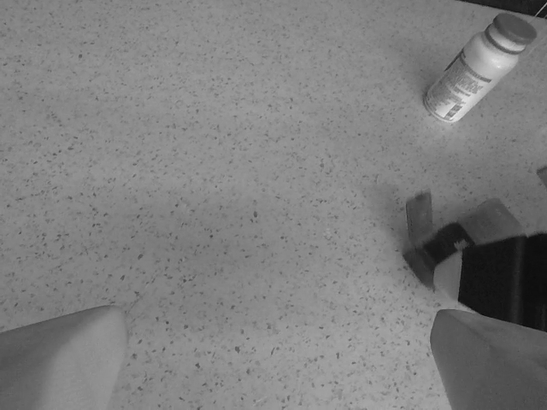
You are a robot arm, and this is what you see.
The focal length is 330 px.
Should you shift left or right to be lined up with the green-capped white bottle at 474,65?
right
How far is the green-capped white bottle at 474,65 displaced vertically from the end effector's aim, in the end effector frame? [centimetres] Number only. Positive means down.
-4.8
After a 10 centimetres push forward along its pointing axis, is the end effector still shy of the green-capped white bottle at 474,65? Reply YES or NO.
YES
